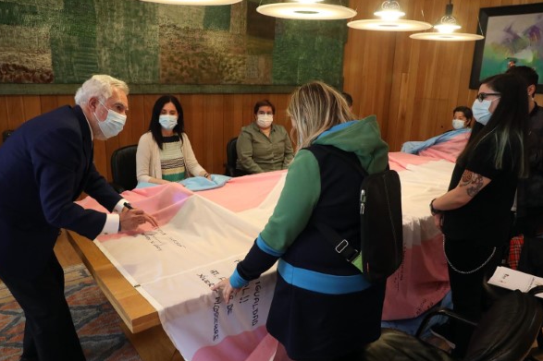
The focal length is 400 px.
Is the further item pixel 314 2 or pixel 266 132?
pixel 266 132

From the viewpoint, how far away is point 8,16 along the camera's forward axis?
295cm

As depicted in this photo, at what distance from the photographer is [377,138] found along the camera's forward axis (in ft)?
4.16

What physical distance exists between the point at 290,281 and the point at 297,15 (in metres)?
1.63

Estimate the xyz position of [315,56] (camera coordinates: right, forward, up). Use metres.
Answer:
(0.54, 4.87, 1.50)

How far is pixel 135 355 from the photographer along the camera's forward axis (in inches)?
81.9

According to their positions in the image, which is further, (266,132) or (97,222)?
(266,132)

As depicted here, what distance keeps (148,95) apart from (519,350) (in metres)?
3.54

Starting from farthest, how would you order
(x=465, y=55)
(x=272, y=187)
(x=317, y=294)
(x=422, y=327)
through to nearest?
(x=465, y=55) > (x=272, y=187) > (x=422, y=327) > (x=317, y=294)

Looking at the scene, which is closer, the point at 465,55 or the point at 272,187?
the point at 272,187

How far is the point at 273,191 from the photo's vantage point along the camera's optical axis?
2368mm

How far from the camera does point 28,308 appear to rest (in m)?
1.60

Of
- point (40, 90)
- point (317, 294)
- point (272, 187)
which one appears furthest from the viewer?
point (40, 90)

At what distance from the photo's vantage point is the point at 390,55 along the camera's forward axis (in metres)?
5.46

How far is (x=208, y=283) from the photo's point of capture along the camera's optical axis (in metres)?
1.45

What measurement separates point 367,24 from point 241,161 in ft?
5.05

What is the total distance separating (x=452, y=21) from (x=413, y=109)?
8.11 feet

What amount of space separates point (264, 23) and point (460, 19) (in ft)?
7.62

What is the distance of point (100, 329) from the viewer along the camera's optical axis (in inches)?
89.5

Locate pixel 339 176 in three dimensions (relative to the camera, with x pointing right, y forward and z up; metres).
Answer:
(0.20, 1.22, 0.01)

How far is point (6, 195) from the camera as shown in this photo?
147 centimetres

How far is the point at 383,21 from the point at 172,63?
2078 mm

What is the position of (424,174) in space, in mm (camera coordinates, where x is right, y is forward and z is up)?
(1200, 3167, 51)
